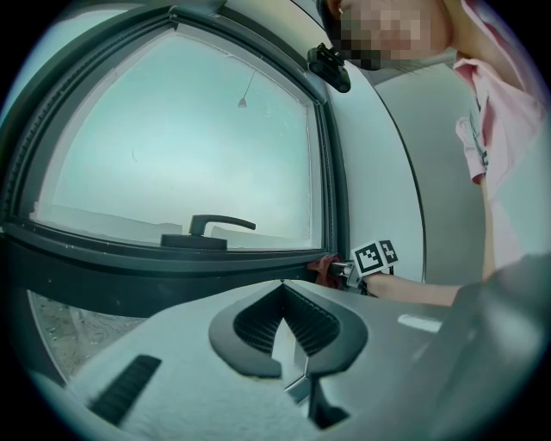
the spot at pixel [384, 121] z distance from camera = 40 centimeters
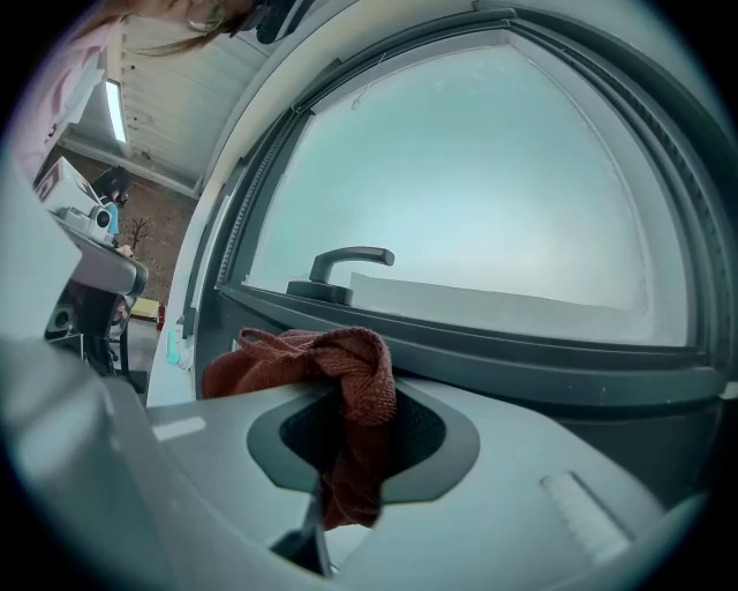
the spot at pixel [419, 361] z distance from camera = 9 centimeters
